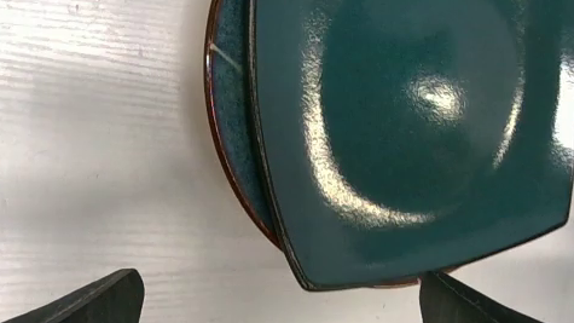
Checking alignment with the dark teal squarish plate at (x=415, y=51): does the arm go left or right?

Right

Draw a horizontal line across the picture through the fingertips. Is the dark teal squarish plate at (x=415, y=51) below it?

No

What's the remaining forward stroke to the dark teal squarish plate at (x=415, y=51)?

5.2 in

